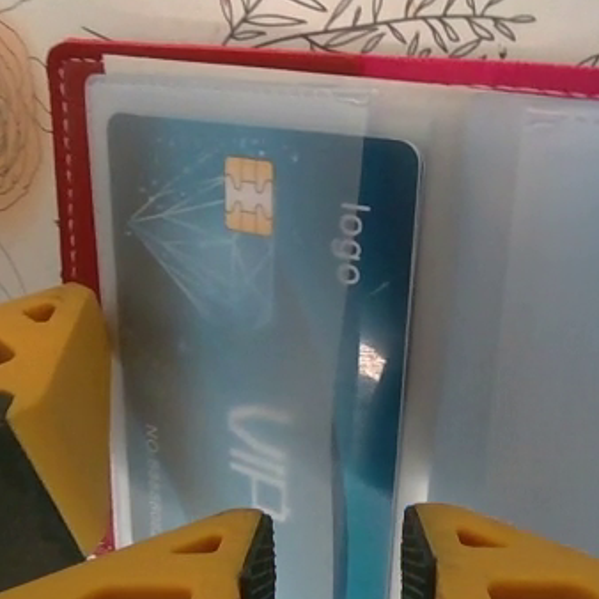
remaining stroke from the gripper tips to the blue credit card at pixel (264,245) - 1 inch.
